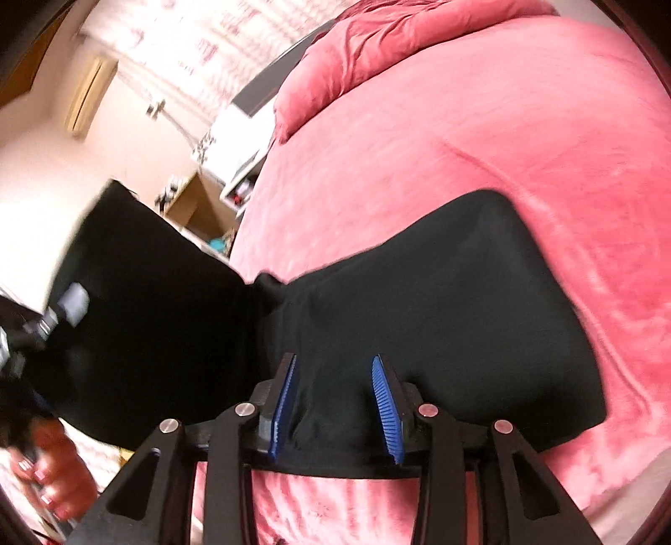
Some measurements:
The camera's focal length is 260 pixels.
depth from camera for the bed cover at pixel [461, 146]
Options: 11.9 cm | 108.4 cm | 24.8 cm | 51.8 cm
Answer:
24.8 cm
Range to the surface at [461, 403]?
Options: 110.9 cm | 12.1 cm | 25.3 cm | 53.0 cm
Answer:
12.1 cm
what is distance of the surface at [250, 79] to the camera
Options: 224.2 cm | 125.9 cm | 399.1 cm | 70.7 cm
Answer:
125.9 cm
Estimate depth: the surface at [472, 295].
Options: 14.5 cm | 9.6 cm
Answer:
14.5 cm
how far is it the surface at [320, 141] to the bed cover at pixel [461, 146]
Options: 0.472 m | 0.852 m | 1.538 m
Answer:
0.472 m
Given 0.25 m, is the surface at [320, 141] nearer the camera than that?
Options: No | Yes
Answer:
No
